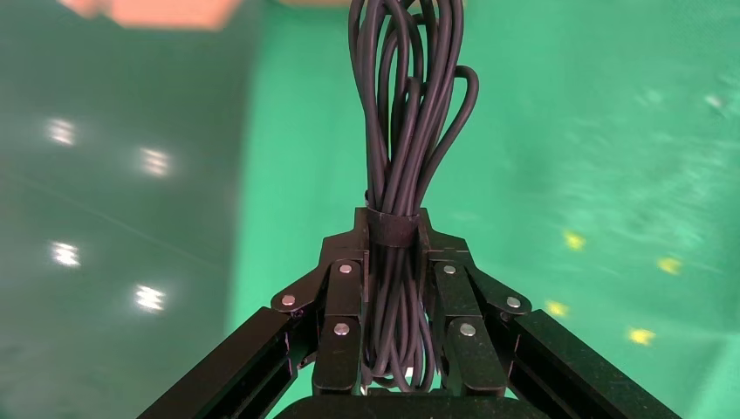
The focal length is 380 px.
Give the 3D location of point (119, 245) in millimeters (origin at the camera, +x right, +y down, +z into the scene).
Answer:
(-353, 45, 530)

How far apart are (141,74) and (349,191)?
29.7 centimetres

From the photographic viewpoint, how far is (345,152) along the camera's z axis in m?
0.360

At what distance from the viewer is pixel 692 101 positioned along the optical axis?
24.8 centimetres

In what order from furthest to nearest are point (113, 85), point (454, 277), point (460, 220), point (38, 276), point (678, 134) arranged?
point (38, 276) → point (113, 85) → point (460, 220) → point (678, 134) → point (454, 277)

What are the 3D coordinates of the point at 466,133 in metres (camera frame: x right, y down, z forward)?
(0.079, -0.066, 0.313)

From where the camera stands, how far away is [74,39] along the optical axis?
0.477m

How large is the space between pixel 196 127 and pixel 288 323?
39.3 cm

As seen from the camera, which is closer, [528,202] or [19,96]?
[528,202]

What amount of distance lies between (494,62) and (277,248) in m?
0.282

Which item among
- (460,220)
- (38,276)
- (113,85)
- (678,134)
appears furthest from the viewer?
(38,276)

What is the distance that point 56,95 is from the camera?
0.518 m

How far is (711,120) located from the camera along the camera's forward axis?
9.71 inches

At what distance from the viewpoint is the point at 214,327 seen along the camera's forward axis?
490 millimetres

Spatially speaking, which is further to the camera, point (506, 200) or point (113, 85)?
point (113, 85)

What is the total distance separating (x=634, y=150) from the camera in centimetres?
26.8

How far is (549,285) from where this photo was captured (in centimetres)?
31.1

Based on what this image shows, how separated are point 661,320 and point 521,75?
0.213m

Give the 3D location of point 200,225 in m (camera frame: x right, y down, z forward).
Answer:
(-0.207, 0.014, 0.459)

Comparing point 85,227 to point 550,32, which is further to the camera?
point 85,227

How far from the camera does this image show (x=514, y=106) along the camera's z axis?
0.294 m

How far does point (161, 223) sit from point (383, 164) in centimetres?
43.9

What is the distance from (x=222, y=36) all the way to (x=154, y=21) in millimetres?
94
